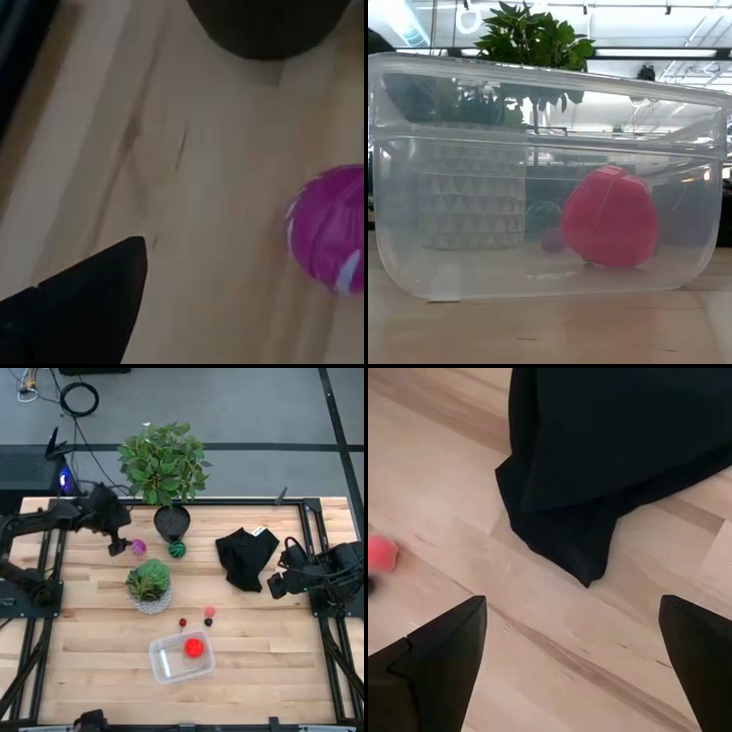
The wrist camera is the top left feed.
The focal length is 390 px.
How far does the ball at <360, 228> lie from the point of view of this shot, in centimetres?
I'd say 12.5 centimetres.
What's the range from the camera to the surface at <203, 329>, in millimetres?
I'd estimate 171 millimetres.
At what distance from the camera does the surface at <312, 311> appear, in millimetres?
It's about 163 millimetres away.
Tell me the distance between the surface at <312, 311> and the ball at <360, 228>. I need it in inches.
Just about 2.2 inches.
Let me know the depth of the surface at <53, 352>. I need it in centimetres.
Maybe 6.9 centimetres.
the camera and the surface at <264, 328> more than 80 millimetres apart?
Yep.
